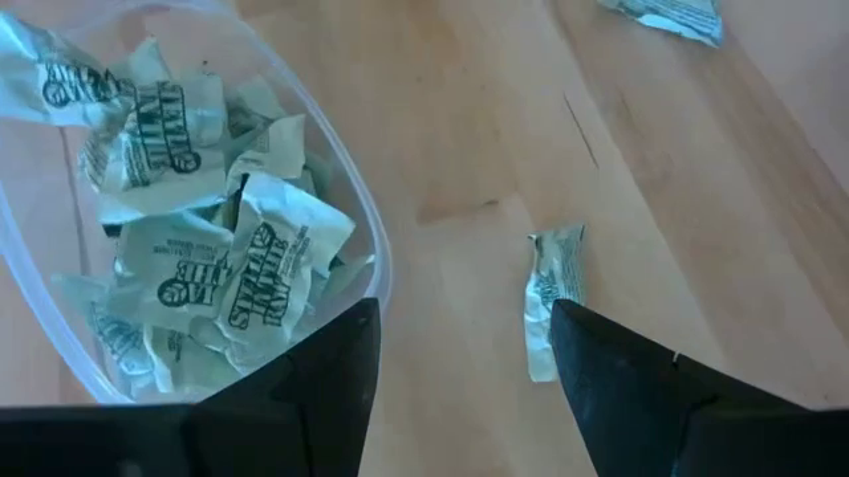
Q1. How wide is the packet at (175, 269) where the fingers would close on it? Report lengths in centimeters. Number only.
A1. 3

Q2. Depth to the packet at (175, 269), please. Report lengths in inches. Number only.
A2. 5

